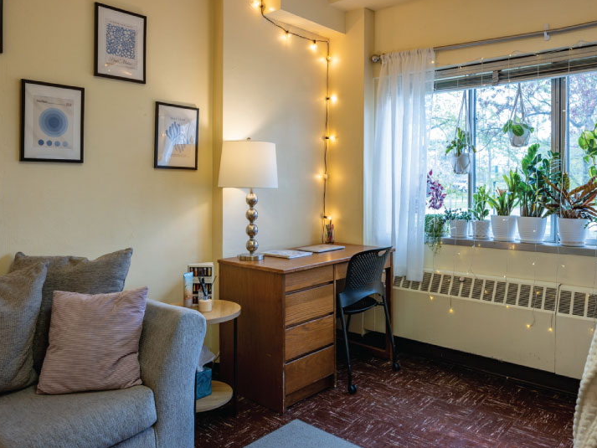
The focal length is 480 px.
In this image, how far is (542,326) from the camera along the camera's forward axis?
293 cm

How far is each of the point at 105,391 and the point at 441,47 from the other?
9.74 ft

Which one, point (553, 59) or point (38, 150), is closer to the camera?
point (38, 150)

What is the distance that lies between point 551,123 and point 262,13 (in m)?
2.07

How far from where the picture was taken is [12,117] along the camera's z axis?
2259mm

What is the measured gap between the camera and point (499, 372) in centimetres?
315

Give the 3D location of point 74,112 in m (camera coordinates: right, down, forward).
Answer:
(-1.14, -0.57, 2.44)

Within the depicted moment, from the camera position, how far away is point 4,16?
2211mm

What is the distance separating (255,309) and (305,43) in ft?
6.78

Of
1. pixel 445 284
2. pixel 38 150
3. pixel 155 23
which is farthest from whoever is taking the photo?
pixel 445 284

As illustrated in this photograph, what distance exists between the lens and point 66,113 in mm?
2415

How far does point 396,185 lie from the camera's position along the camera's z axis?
3.54 metres

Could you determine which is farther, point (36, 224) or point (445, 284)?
point (445, 284)

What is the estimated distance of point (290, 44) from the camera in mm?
3485

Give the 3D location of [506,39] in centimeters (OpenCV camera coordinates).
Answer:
(135, -120, 308)

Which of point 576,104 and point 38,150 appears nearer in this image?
point 38,150

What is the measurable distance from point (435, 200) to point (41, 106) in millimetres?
2604

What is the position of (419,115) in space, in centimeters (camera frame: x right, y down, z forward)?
(87, -78, 341)

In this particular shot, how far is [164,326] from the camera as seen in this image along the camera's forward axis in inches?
80.8

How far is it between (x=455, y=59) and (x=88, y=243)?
2.65m

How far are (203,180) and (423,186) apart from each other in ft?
5.07

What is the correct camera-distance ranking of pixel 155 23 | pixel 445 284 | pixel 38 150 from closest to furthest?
pixel 38 150 → pixel 155 23 → pixel 445 284

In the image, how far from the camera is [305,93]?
362 cm
